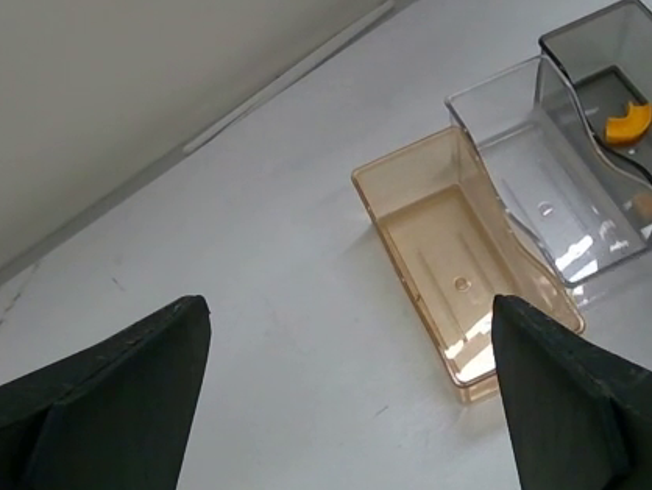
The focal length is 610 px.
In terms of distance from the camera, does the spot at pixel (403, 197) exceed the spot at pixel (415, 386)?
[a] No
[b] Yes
[b] Yes
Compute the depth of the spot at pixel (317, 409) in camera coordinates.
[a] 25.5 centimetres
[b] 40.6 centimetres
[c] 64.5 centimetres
[b] 40.6 centimetres
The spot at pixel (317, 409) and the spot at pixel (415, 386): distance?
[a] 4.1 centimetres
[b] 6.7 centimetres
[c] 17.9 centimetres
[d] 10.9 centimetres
[b] 6.7 centimetres
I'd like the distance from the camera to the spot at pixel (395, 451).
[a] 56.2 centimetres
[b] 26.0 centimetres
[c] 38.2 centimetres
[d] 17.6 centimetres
[c] 38.2 centimetres
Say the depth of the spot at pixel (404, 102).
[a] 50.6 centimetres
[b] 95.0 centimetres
[a] 50.6 centimetres
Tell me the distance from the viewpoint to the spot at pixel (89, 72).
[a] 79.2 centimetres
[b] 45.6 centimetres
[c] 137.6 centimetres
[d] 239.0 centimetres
[b] 45.6 centimetres
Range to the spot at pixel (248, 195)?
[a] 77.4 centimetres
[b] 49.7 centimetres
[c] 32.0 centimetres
[b] 49.7 centimetres
